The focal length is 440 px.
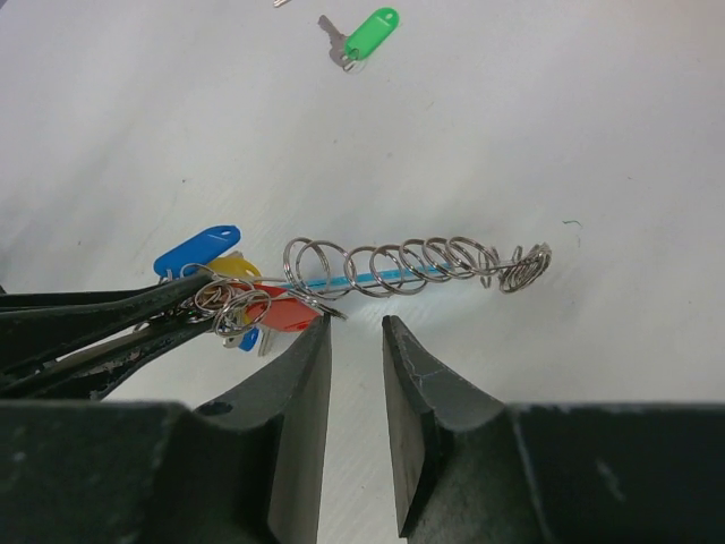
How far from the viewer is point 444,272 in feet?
0.88

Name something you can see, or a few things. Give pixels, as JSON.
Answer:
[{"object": "keyring", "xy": [288, 312]}]

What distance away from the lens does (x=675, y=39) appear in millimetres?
265

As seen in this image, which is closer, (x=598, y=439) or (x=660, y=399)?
(x=598, y=439)

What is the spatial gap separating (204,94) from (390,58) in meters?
0.16

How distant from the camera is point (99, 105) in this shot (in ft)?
1.29

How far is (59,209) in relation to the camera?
0.38m

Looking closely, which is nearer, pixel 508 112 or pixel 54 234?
pixel 508 112

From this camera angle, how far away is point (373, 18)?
32.6 cm

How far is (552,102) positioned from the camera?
278 millimetres

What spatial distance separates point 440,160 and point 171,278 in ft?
0.61

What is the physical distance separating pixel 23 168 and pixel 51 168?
1.40 inches

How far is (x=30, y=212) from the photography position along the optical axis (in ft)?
1.28

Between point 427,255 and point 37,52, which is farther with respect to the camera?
point 37,52

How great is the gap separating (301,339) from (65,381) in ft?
0.23

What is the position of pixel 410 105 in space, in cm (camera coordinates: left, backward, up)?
(-3.3, -30.5, 11.6)

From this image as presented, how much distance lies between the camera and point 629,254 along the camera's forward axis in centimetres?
24.6

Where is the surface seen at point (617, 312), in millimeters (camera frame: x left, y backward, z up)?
(-141, -241, -21)
